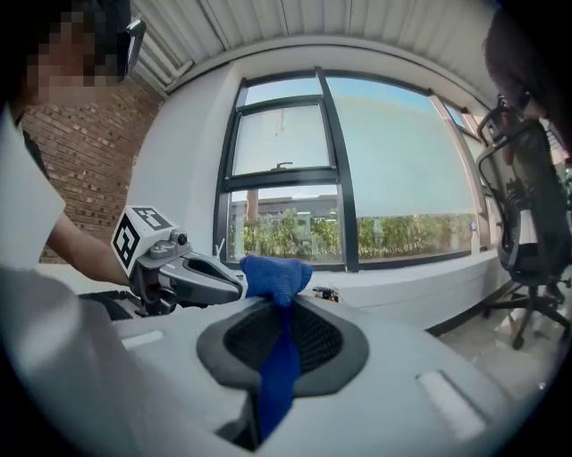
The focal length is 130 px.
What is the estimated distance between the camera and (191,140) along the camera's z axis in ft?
2.429

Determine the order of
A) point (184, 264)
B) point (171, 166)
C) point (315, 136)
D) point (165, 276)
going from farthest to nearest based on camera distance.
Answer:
point (315, 136) → point (171, 166) → point (184, 264) → point (165, 276)

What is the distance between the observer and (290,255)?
92.9 cm

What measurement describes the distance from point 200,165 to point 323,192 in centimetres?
87.9

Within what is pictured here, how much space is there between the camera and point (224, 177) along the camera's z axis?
0.969m

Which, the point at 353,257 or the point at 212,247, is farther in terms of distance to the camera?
the point at 212,247

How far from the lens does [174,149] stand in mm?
739

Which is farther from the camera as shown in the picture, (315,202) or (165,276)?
(315,202)

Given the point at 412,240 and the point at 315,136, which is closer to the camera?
the point at 412,240

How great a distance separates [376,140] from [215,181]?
4.486 ft

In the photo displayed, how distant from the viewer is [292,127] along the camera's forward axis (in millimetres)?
998

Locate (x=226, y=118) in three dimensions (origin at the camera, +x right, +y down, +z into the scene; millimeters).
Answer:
(-564, -1020, 972)

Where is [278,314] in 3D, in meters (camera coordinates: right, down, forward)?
(-0.007, 0.069, 0.096)

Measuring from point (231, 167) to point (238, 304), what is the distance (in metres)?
1.152

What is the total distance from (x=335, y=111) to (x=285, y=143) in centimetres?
52.6

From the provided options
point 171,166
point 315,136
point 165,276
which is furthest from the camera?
point 315,136

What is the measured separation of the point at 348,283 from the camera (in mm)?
562

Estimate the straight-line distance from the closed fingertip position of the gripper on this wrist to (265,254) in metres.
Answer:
0.877

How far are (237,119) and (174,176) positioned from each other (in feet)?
2.689

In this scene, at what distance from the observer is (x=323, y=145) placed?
36.88 inches

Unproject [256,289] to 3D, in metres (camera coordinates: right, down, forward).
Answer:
(-0.026, 0.050, 0.102)

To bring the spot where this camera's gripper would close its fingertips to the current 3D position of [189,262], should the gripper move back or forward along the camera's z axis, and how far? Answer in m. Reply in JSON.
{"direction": "forward", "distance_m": 0.061}

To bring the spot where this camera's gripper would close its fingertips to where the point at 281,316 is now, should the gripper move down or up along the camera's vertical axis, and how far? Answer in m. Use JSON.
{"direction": "down", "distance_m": 0.019}

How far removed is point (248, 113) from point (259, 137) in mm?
378

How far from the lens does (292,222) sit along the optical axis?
0.956 metres

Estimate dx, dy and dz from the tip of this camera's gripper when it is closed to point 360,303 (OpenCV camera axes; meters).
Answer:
(0.322, 0.274, 0.388)

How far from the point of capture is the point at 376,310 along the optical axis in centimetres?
47.9
